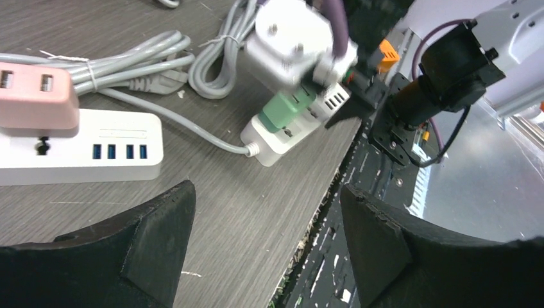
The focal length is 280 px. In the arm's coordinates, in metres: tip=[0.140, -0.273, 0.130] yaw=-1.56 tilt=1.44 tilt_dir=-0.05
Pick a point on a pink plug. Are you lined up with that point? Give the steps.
Pink plug: pixel (38, 96)
Where the gripper would land if lowered straight down: (211, 240)
Error right in the image ~ -0.127 m
Error up in the image ~ 0.048 m
Image right, in the arm's axes = (cos(yaw), sin(yaw)) = (cos(-1.56), sin(-1.56)) = (0.011, -1.000)
Image up, in the arm's axes = (-sin(yaw), cos(yaw)) = (1.000, 0.011)
Move = error right * image right + error up * image up = -0.127 * (0.011, -1.000) + 0.048 * (1.000, 0.011) = (0.047, 0.128) m
Target = tip + move = (0.140, -0.273) + (0.047, 0.128) = (0.187, -0.145) m
Length of the move = sqrt(0.047**2 + 0.128**2) = 0.136 m
Lined up (within 0.02 m)? 0.136 >= 0.02, so no
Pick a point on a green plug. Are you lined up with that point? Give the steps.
Green plug: pixel (286, 106)
Where the gripper would land if lowered straight down: (211, 240)
Error right in the image ~ 0.035 m
Error up in the image ~ 0.104 m
Image right, in the arm's axes = (cos(yaw), sin(yaw)) = (cos(-1.56), sin(-1.56)) = (0.011, -1.000)
Image up, in the arm's axes = (-sin(yaw), cos(yaw)) = (1.000, 0.011)
Move = error right * image right + error up * image up = 0.035 * (0.011, -1.000) + 0.104 * (1.000, 0.011) = (0.104, -0.034) m
Target = tip + move = (0.140, -0.273) + (0.104, -0.034) = (0.244, -0.307) m
Length of the move = sqrt(0.104**2 + (-0.034)**2) = 0.109 m
Lined up (within 0.02 m)? 0.109 >= 0.02, so no
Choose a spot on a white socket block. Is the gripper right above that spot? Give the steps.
White socket block: pixel (121, 133)
Where the gripper would land if lowered straight down: (211, 240)
Error right in the image ~ -0.088 m
Error up in the image ~ 0.064 m
Image right, in the arm's axes = (cos(yaw), sin(yaw)) = (cos(-1.56), sin(-1.56)) = (0.011, -1.000)
Image up, in the arm's axes = (-sin(yaw), cos(yaw)) = (1.000, 0.011)
Move = error right * image right + error up * image up = -0.088 * (0.011, -1.000) + 0.064 * (1.000, 0.011) = (0.063, 0.089) m
Target = tip + move = (0.140, -0.273) + (0.063, 0.089) = (0.203, -0.184) m
Length of the move = sqrt(0.063**2 + 0.089**2) = 0.109 m
Lined up (within 0.02 m)? 0.109 >= 0.02, so no
